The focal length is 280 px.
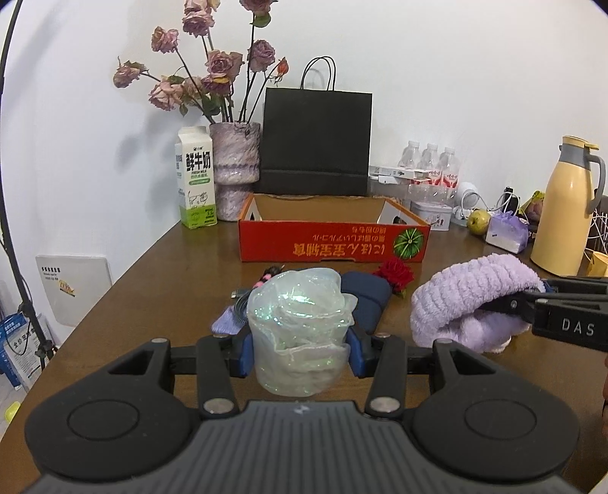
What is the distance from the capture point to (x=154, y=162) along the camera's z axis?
2.332ft

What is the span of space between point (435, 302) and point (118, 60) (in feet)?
3.22

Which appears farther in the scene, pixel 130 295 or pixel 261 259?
pixel 261 259

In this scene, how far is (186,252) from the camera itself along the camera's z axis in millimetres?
495

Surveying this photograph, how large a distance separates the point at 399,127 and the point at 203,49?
597 millimetres

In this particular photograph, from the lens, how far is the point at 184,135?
0.55 m

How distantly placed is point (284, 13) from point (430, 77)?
457mm

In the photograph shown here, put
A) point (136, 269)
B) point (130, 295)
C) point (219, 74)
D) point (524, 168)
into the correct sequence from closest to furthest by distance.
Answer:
1. point (130, 295)
2. point (136, 269)
3. point (219, 74)
4. point (524, 168)

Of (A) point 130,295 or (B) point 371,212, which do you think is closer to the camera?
(A) point 130,295

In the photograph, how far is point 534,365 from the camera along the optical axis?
0.741ft

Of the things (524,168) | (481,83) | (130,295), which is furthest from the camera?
(524,168)

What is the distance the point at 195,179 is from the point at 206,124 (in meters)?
0.21

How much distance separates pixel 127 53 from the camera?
0.57 meters

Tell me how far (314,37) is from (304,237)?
0.58 m

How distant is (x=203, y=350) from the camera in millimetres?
88

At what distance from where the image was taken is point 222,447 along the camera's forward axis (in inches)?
1.75

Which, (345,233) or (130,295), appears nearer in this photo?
(130,295)

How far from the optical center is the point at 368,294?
12.77 inches

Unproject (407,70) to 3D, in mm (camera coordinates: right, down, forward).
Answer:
(299, -524, 649)

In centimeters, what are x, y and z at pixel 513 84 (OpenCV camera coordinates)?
(73.2, -58.9, 64.5)

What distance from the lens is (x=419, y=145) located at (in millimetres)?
703

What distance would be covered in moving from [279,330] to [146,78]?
0.86 metres

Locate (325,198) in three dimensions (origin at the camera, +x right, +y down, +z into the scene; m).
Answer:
(0.052, -0.130, 0.654)
